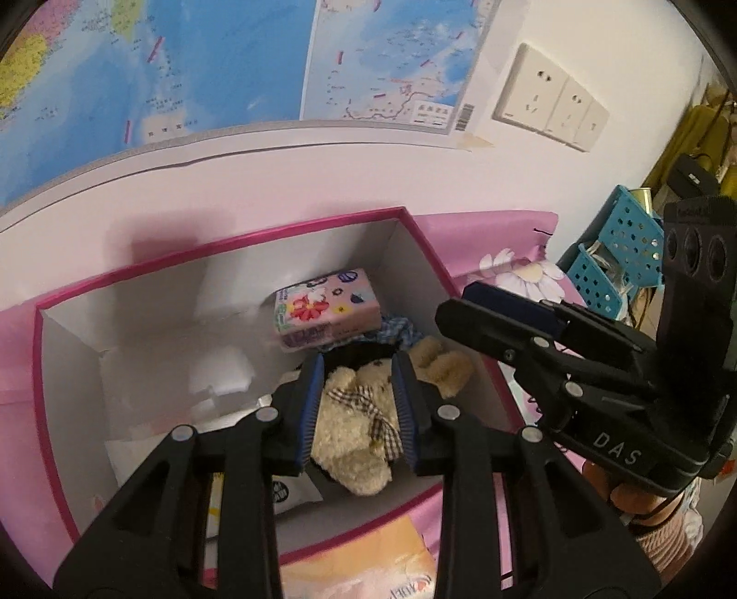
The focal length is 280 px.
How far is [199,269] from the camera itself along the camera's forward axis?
15.9 cm

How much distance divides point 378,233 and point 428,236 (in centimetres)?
9.3

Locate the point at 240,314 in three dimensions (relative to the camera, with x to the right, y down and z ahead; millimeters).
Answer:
(-99, 20, 225)

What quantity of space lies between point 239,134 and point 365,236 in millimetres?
118

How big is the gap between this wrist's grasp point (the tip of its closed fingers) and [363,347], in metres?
0.060

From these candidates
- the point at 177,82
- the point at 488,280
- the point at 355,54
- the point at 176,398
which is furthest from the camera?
the point at 488,280

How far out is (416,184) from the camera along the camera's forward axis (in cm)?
25.5

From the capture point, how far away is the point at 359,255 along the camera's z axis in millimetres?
229

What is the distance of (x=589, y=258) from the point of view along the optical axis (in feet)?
1.939

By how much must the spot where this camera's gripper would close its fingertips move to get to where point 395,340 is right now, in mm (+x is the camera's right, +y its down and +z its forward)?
(27, 0, 69)

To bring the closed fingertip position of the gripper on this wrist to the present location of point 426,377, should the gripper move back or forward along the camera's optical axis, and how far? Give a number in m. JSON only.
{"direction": "forward", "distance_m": 0.035}

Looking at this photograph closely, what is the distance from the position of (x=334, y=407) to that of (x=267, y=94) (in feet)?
0.617

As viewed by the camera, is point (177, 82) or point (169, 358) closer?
point (177, 82)

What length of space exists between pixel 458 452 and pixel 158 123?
21.3 centimetres

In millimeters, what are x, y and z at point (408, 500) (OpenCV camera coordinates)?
(26, 105, 113)

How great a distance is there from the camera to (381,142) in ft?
0.665

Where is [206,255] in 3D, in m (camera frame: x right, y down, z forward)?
(-0.091, -0.021, 0.153)

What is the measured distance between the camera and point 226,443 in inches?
2.58

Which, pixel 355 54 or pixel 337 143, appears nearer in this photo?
pixel 355 54

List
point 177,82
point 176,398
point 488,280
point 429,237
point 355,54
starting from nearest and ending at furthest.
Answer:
point 177,82 → point 355,54 → point 176,398 → point 429,237 → point 488,280

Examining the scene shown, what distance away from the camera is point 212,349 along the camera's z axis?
0.207 metres

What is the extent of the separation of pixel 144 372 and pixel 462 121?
34.7cm

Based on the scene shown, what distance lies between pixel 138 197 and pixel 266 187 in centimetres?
10.0

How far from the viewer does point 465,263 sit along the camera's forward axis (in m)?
0.360

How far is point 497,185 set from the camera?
29.9 cm

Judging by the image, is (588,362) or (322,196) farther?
(322,196)

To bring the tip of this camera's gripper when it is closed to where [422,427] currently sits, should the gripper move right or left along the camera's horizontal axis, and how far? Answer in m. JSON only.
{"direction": "right", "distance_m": 0.019}
